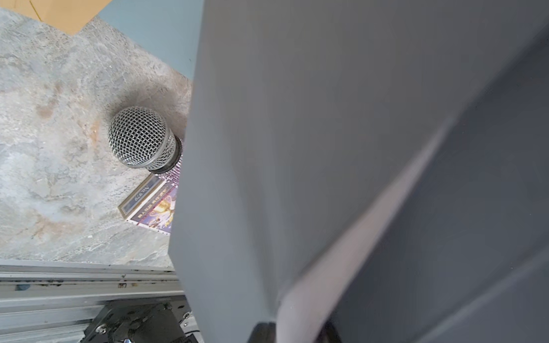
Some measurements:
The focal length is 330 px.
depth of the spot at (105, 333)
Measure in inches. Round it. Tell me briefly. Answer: The spot at (105, 333) lies at roughly 19 in from the camera.
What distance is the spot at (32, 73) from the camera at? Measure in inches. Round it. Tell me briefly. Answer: In camera coordinates, the spot at (32, 73) has a depth of 9 in.
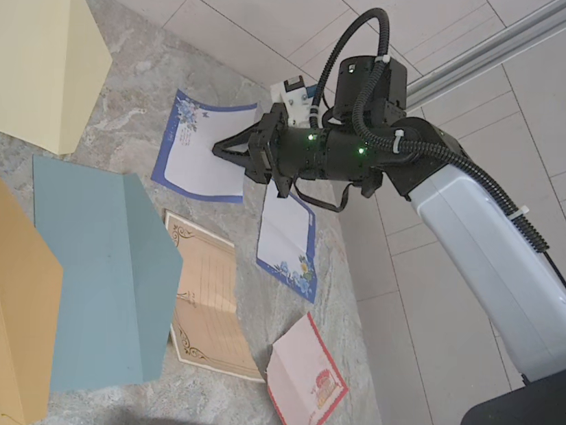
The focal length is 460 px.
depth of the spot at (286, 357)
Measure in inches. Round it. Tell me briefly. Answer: The spot at (286, 357) lies at roughly 25 in from the camera.
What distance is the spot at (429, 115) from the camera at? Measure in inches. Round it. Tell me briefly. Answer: In camera coordinates, the spot at (429, 115) has a depth of 35 in.
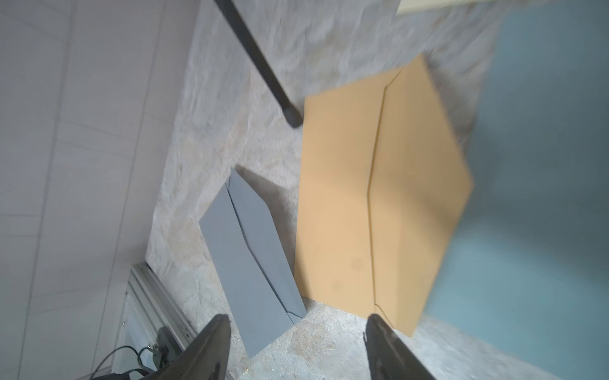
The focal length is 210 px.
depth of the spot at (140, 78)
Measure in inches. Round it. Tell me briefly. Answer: The spot at (140, 78) lies at roughly 18 in from the camera.
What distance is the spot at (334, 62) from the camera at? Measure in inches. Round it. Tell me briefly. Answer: In camera coordinates, the spot at (334, 62) has a depth of 9 in.
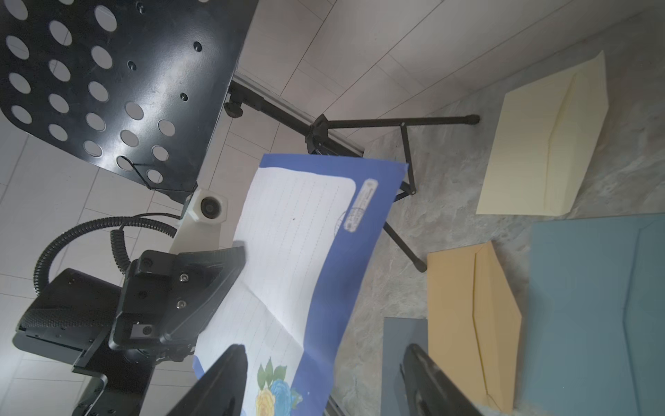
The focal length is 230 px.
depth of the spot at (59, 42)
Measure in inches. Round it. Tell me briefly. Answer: The spot at (59, 42) lies at roughly 12 in from the camera.
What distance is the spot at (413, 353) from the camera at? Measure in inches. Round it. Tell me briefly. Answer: In camera coordinates, the spot at (413, 353) has a depth of 3 in.
